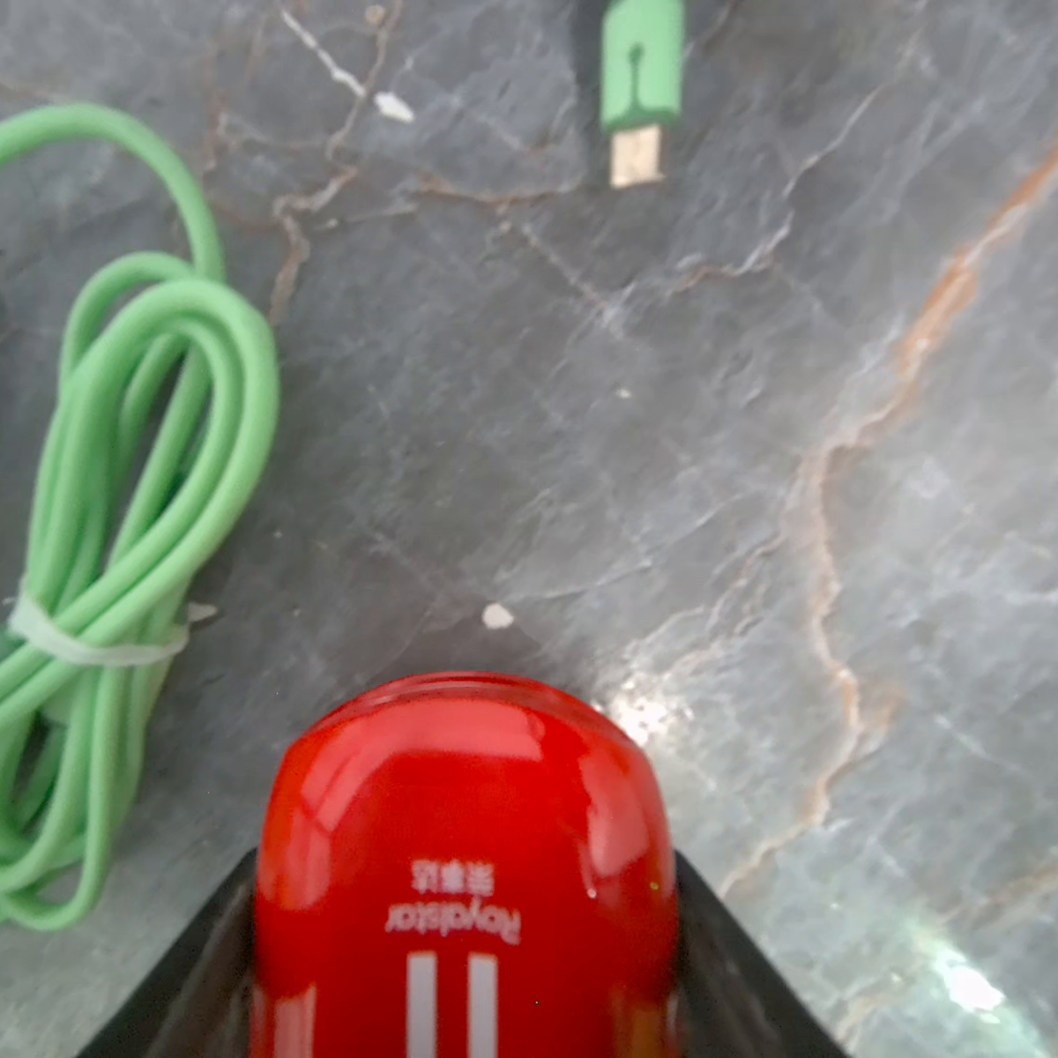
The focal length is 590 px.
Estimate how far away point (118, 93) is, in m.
0.092
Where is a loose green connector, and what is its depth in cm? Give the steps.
Pixel: (641, 93)
Edges: (599, 94), (681, 94)
Span in pixels = 681 - 599 = 82 px
Actual span: about 1.2 cm
Distance = focal length * actual span / span in pixels = 590 * 1.2 / 82 = 8.6 cm
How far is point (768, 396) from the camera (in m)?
0.098
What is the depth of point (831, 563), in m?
0.100
